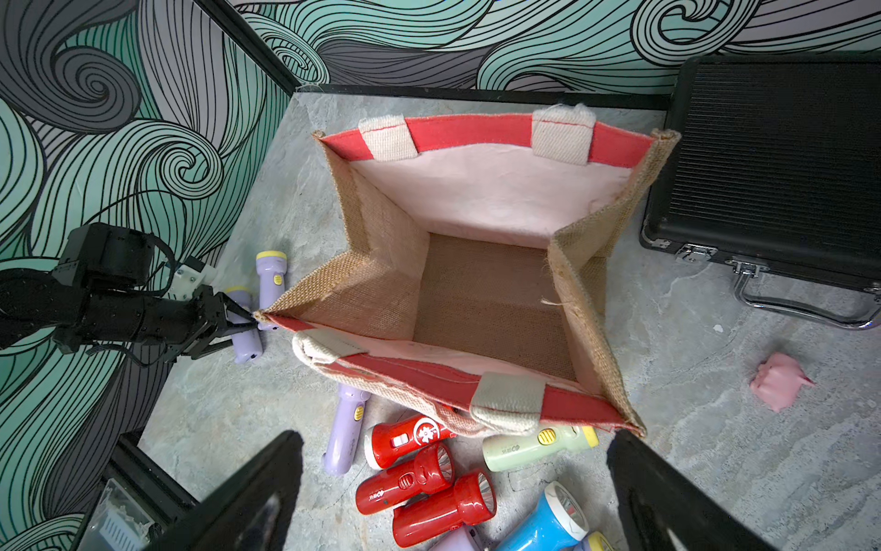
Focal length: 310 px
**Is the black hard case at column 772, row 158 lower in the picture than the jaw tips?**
No.

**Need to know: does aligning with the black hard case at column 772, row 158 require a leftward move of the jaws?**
No.

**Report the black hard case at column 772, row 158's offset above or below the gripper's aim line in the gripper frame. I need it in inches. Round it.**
2 inches up.

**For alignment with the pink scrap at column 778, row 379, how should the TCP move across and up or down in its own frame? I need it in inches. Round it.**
12 inches to the right; 5 inches down.

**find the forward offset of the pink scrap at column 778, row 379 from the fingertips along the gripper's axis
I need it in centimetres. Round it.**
Approximately 16 centimetres.

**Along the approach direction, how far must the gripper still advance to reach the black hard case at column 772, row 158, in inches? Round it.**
Approximately 10 inches.

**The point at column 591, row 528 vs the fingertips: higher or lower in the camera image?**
Lower.

